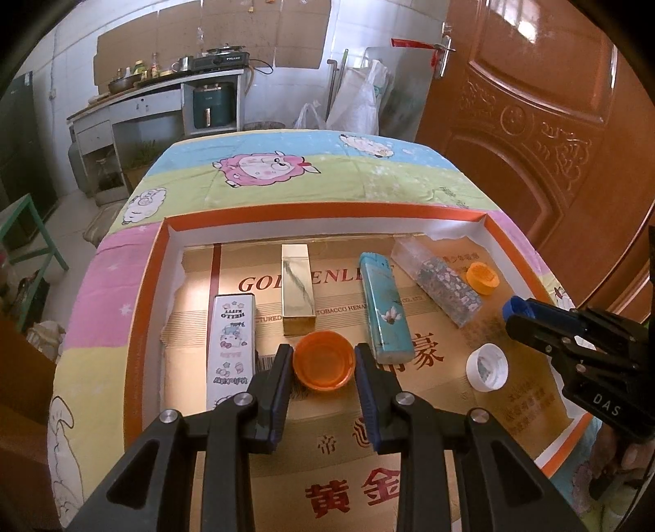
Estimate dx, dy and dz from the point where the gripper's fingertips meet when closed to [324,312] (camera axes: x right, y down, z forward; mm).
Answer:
(-1, -19, 24)

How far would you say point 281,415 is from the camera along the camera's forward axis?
8.1cm

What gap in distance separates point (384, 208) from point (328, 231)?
0.05 meters

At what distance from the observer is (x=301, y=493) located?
89mm

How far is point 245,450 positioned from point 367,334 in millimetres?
101

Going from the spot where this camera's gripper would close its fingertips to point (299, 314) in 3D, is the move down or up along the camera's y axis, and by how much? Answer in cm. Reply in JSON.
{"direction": "up", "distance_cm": 2.0}

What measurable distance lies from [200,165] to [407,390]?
344 millimetres

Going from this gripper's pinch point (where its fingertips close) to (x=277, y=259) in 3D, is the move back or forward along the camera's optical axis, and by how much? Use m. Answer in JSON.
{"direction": "forward", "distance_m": 0.048}

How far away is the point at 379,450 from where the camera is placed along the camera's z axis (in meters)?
0.07

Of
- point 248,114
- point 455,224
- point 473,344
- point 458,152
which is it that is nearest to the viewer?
point 473,344

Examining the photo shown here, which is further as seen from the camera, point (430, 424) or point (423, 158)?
point (423, 158)

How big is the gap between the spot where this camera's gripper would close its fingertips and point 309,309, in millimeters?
24

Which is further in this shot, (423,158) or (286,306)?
(423,158)

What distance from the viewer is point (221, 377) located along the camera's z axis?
0.351 ft

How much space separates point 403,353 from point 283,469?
8.7cm

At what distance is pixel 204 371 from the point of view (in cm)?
11.9

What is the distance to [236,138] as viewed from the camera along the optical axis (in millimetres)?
356

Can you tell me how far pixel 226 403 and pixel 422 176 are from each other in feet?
1.24

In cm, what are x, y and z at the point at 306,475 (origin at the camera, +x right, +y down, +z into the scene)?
(-0.9, 9.0, 9.5)

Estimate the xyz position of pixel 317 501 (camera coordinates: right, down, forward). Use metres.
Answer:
(-0.004, 0.103, 0.087)

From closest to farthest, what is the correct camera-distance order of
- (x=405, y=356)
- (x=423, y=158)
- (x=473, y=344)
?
(x=405, y=356) < (x=473, y=344) < (x=423, y=158)

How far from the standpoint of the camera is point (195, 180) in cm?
25.2

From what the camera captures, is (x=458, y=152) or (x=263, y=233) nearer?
(x=263, y=233)

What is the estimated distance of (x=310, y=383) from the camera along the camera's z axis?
113mm

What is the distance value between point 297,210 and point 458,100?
0.81 meters

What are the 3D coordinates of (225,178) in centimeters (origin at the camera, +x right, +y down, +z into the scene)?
(-11.7, -12.5, 25.8)

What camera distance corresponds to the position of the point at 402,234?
217mm
